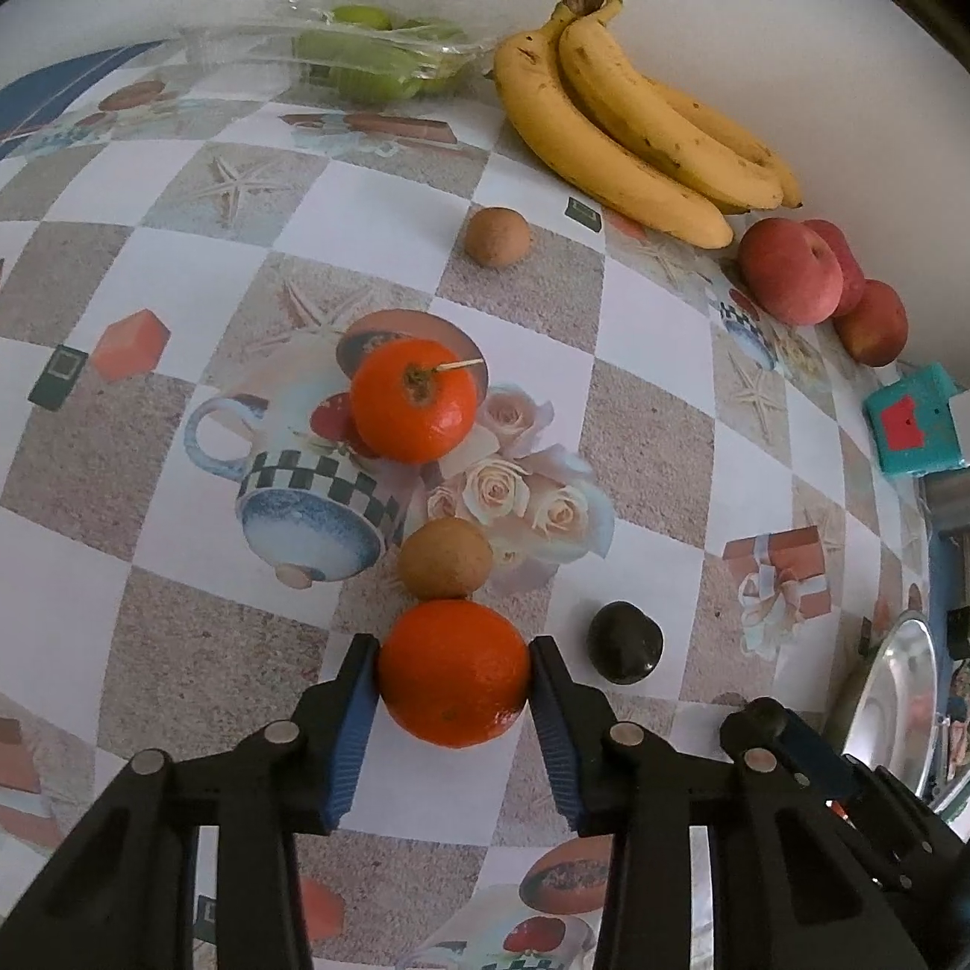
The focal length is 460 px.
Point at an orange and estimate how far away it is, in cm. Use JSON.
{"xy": [454, 665], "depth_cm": 10.2}
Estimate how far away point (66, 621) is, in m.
0.11
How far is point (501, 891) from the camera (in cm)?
12.5
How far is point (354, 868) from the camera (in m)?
0.12
